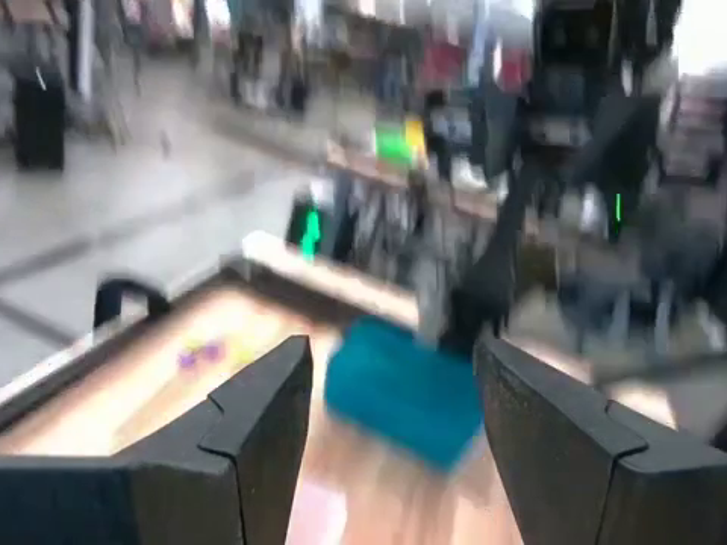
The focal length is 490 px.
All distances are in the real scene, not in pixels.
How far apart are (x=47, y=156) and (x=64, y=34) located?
140.7 cm

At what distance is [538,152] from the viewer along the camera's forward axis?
0.321m

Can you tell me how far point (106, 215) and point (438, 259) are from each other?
1.859 m

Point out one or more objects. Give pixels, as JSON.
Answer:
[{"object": "teal bin", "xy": [396, 389]}]

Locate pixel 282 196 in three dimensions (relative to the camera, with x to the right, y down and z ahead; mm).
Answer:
(-616, -577, 3713)

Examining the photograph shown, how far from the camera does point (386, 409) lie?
53.2cm

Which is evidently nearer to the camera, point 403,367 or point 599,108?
point 599,108

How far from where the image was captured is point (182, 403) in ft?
1.699

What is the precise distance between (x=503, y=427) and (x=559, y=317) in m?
2.196

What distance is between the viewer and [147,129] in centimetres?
427.1

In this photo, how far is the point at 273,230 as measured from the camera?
3.112 m

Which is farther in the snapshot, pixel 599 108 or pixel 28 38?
pixel 28 38

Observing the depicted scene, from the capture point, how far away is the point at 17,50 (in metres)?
3.283

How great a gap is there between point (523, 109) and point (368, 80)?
5308 millimetres

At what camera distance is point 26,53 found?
332.3 cm

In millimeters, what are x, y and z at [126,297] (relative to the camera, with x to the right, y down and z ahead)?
(-303, 32, 619)

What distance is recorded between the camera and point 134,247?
2470mm

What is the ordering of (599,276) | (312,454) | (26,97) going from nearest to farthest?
(312,454) < (599,276) < (26,97)
